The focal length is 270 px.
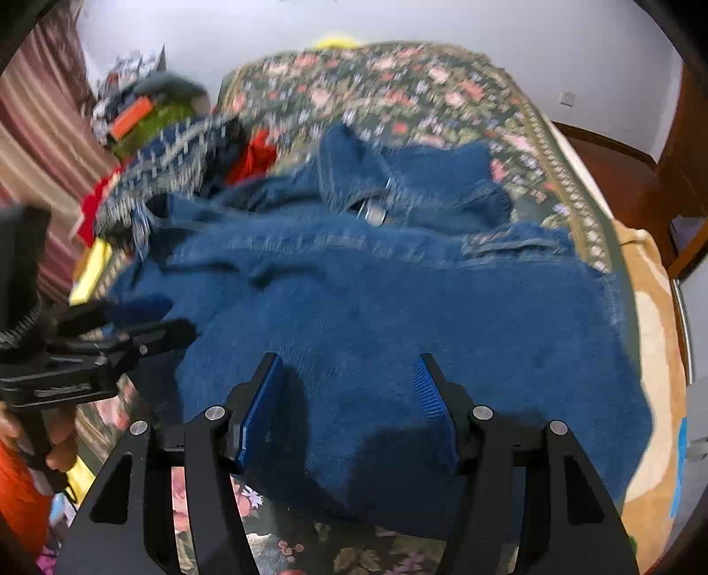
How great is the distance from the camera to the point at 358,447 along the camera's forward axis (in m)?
0.12

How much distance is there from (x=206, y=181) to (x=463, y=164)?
281mm

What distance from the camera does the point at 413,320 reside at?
159 millimetres

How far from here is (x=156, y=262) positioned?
23.2 centimetres

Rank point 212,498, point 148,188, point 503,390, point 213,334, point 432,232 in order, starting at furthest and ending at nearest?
point 148,188 → point 432,232 → point 213,334 → point 503,390 → point 212,498

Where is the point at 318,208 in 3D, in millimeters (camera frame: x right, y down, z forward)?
(-27, -86, 265)

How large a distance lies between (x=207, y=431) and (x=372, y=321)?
0.374ft

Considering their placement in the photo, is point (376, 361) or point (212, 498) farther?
point (376, 361)

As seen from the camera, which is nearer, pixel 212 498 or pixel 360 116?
pixel 212 498

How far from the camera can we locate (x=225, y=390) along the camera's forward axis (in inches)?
5.39

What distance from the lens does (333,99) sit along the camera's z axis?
47.6 cm

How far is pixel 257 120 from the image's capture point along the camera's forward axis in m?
0.48

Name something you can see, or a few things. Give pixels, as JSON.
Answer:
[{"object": "beige blanket", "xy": [655, 354]}, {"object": "striped curtain", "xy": [40, 146]}]

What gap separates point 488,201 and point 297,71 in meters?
0.59

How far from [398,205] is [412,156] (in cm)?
6.4

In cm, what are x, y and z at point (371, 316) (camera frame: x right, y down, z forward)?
(1.5, 1.4, 16.3)

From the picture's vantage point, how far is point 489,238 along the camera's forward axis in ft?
0.62

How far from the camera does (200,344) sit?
159 mm
